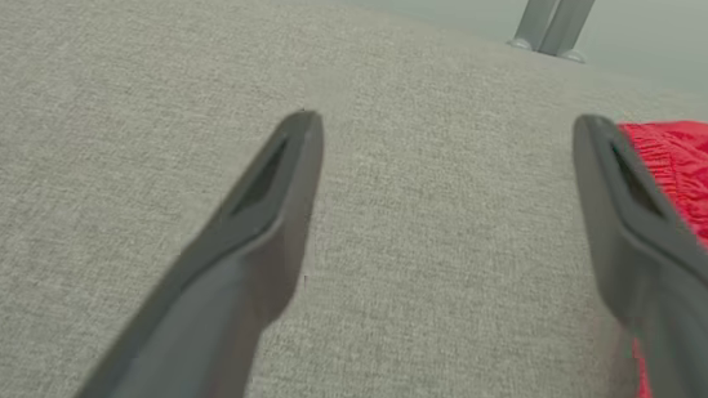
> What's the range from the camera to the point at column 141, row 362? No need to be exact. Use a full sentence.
Relative to the camera, the point at column 141, row 362 sits at a depth of 7 centimeters.
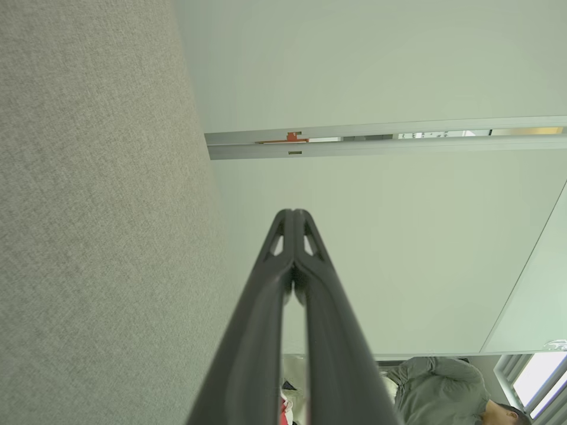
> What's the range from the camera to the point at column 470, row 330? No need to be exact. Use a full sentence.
Relative to the camera, the point at column 470, row 330 sits at a depth of 111 centimeters.
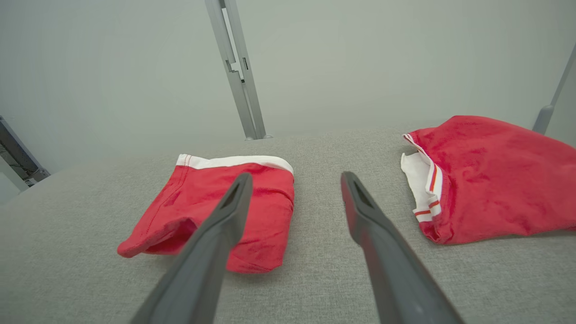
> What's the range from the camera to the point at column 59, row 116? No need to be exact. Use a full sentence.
Relative to the camera, the point at column 59, row 116 sits at a depth of 84 centimeters.
